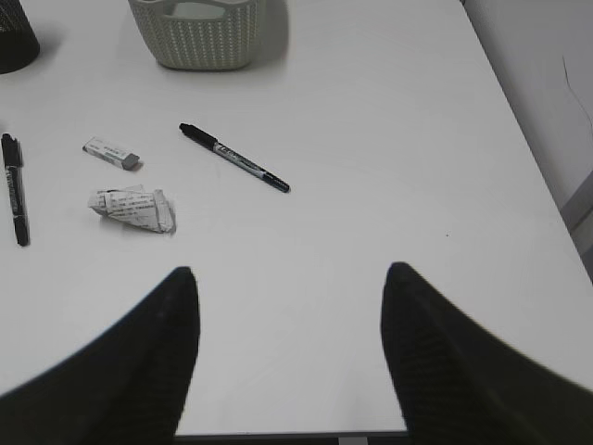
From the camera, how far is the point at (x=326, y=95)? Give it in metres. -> 0.526
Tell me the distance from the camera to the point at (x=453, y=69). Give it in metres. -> 0.564
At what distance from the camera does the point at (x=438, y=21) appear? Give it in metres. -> 0.625
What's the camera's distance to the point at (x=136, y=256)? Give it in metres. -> 0.388
